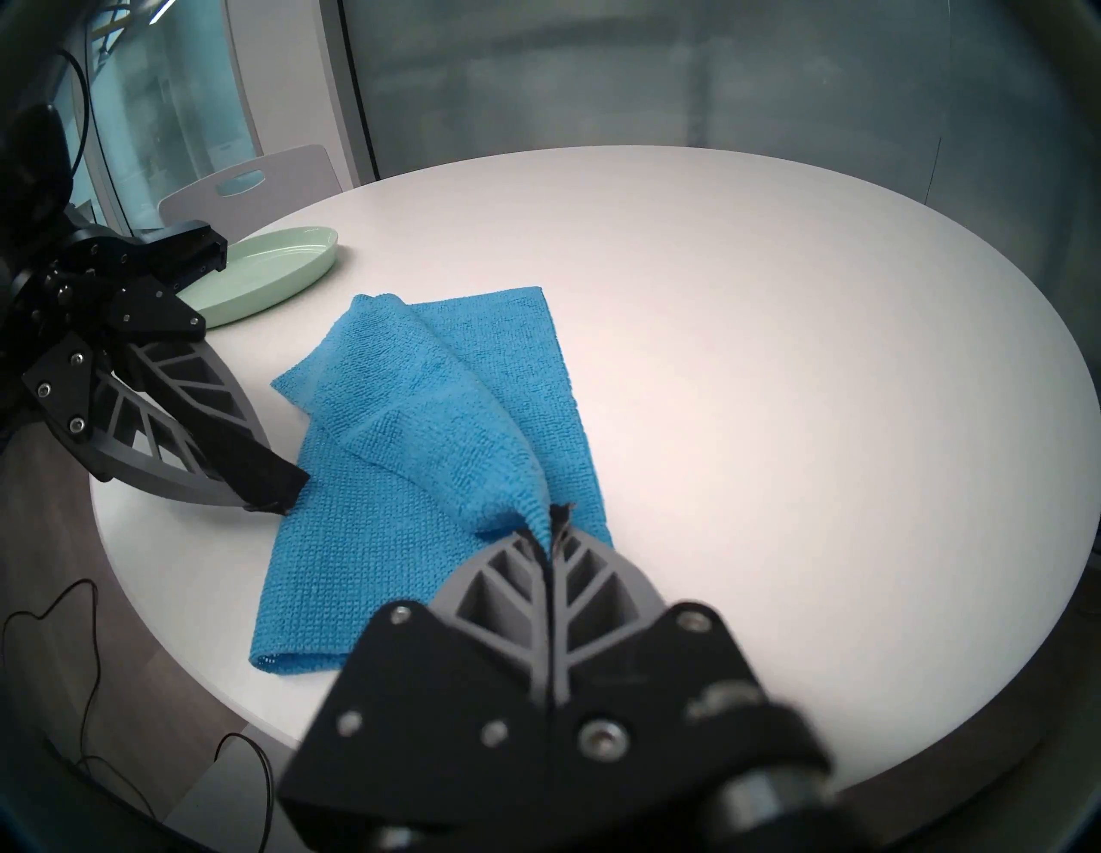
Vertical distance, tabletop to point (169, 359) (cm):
6.7
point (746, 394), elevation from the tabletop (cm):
0.0
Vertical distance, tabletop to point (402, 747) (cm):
6.7
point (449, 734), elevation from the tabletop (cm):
6.6
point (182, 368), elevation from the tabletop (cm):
6.3
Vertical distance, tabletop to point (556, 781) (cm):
6.9
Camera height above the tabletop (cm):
12.9
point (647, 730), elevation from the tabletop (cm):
6.7
